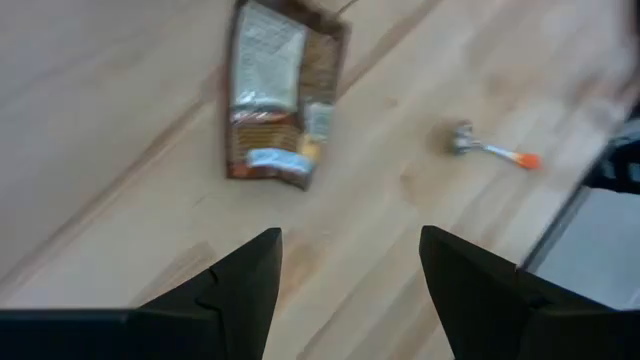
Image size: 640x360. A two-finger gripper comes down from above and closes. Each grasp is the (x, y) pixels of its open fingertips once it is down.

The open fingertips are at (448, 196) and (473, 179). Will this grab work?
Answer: No

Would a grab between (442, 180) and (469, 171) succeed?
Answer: No

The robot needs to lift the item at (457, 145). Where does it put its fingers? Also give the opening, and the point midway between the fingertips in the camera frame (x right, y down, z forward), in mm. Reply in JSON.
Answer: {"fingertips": [[450, 161], [460, 114]], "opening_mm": 43, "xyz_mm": [121, -41, 295]}

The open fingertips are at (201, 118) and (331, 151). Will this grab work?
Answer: Yes

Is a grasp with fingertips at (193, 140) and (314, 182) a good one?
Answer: Yes

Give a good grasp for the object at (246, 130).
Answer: [[205, 115], [333, 137]]

